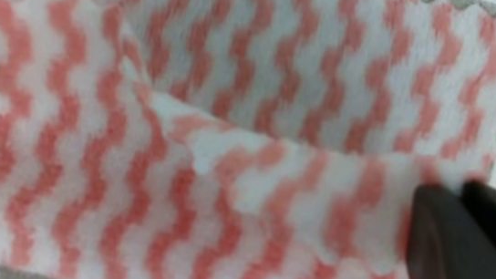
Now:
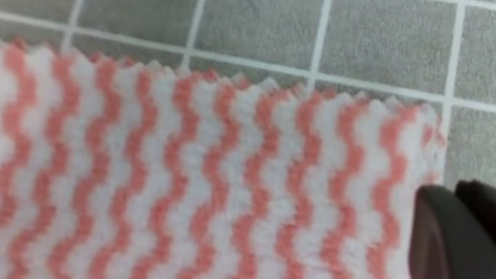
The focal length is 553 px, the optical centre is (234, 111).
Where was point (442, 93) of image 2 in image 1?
out of view
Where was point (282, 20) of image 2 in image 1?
out of view
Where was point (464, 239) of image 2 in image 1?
on the gripper
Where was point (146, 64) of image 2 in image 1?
out of view
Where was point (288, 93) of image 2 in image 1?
out of view
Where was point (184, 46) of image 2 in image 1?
out of view
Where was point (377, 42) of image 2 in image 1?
out of view
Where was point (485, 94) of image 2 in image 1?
out of view
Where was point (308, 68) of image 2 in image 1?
out of view
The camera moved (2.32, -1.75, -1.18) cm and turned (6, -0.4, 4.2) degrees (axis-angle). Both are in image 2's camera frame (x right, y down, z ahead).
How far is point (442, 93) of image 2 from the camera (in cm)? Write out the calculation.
In image 1: out of view, so can't triangulate
Depth by eye ~ 20.4 cm
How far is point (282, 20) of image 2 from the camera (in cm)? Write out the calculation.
In image 1: out of view, so can't triangulate
Depth by eye ~ 21.7 cm
